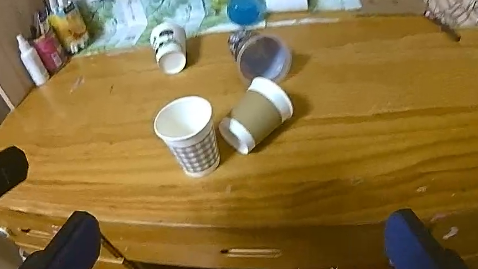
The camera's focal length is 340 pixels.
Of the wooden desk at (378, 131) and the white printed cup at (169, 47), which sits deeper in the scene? white printed cup
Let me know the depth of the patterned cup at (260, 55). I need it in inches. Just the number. 21.2
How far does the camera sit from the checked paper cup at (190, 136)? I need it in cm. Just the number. 37.5
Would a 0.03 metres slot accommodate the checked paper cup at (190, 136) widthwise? no
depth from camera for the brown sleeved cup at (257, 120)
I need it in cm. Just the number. 42.3
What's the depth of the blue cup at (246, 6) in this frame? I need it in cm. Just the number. 68.2
